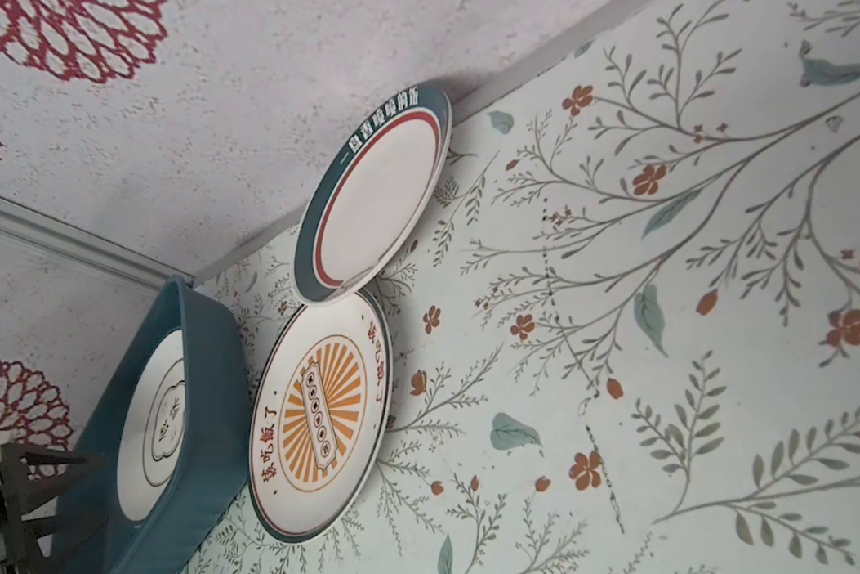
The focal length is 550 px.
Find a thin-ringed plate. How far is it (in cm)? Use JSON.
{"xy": [373, 192], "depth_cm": 44.2}
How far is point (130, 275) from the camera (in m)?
0.77
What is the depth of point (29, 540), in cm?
46.5
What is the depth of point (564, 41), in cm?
35.3
